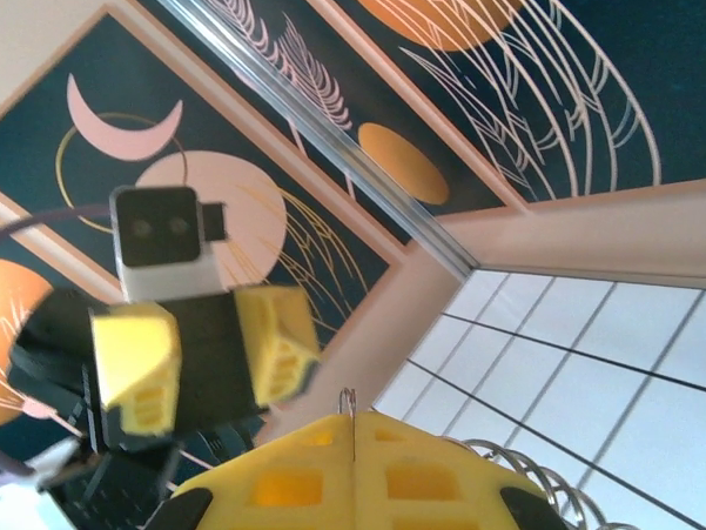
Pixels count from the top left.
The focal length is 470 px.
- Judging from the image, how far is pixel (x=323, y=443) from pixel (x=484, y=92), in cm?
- It comes to 45.8cm.
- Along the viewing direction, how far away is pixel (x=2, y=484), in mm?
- The depth is 311mm.
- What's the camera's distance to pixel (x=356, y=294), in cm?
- Its depth is about 83.2cm.
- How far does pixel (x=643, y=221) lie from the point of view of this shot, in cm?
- It's 46.7cm away.
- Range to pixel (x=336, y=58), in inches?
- Approximately 23.5in.
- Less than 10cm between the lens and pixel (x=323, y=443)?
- Yes.
